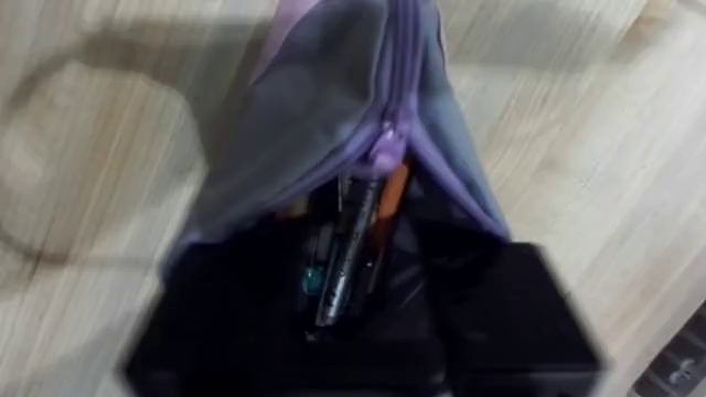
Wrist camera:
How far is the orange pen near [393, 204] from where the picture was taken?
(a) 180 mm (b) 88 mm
a
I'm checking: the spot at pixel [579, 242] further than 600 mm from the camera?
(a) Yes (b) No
b
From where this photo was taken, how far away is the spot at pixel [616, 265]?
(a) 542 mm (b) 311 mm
b
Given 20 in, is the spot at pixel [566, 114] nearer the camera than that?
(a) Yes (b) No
a
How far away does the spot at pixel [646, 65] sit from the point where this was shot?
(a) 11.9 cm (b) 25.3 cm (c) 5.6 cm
b
